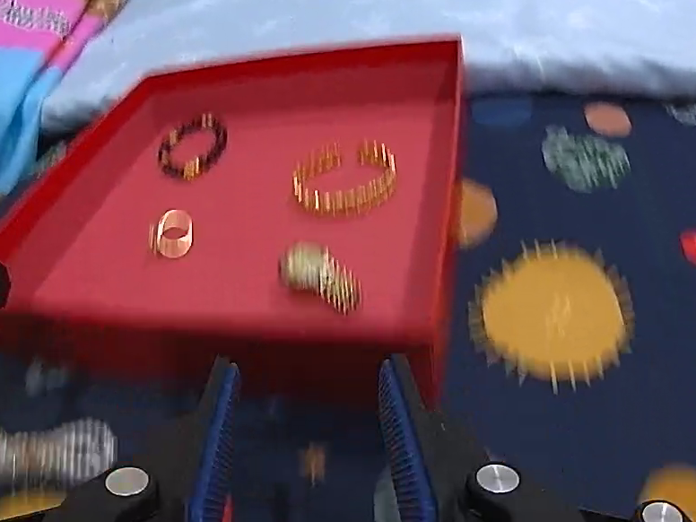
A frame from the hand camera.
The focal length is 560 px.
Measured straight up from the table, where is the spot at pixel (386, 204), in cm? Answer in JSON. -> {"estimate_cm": 0.0}
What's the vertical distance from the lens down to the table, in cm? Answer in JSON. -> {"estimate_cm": 18.0}
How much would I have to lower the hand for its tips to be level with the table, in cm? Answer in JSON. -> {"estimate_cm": 7.2}
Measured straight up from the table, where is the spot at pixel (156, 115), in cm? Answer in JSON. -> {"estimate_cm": 1.6}
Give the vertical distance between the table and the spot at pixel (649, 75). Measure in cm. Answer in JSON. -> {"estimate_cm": 2.1}
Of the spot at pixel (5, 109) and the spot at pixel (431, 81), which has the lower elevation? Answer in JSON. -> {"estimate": "spot at pixel (431, 81)"}
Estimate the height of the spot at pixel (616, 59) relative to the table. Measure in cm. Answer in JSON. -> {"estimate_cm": 2.9}
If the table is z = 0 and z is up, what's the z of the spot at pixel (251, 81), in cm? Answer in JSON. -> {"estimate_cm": 3.0}
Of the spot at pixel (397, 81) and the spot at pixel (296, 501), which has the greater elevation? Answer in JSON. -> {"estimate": "spot at pixel (397, 81)"}
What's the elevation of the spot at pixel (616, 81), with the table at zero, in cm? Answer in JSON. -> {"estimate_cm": 1.6}
